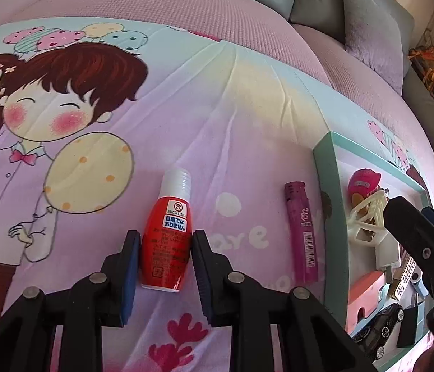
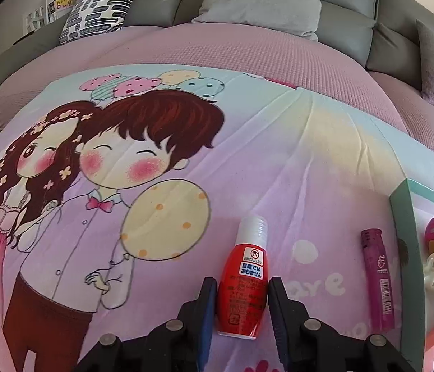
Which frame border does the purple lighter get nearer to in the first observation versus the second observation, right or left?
left

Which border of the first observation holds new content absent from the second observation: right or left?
right

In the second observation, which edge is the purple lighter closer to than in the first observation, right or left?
right

